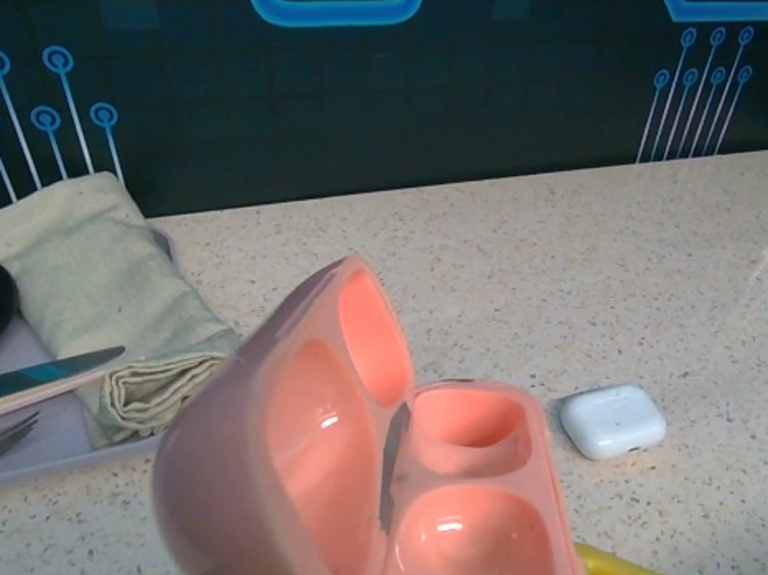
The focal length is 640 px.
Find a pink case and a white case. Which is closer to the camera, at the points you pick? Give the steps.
Pink case: at (458, 562), depth ≈ 6.7 cm
White case: at (610, 420), depth ≈ 37.6 cm
Comparison: 6.7 < 37.6
Answer: pink case
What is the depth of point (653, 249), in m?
0.560
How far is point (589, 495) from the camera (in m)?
0.360
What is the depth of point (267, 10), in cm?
46.0
